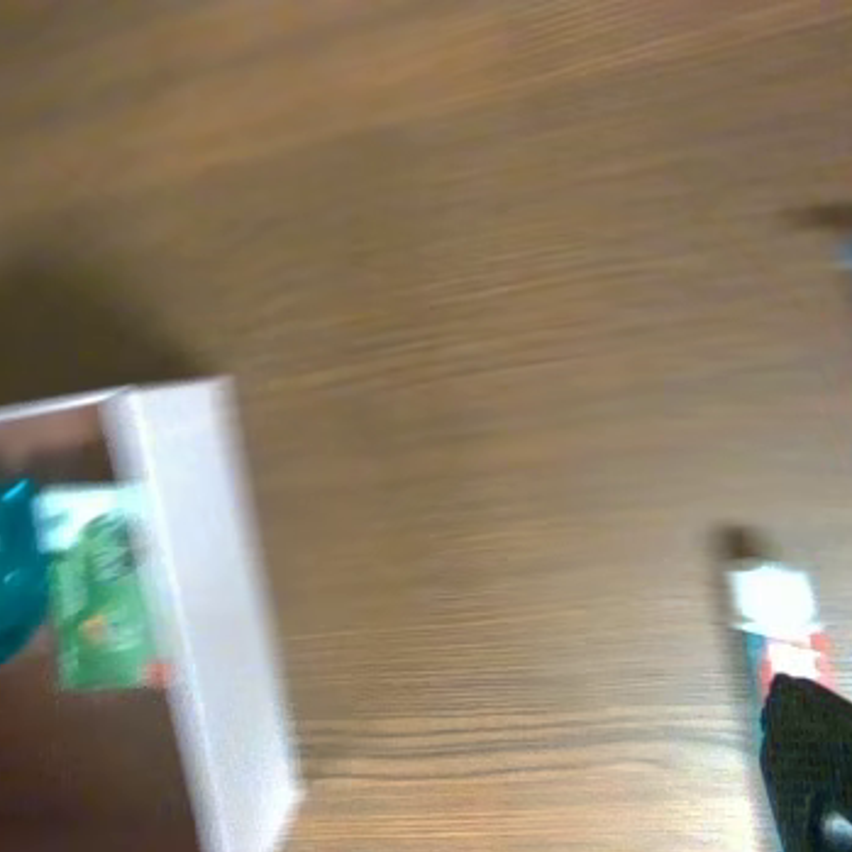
1. how far is the hand from the green packet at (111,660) at the finger tips
A rough figure will do.
~27 cm
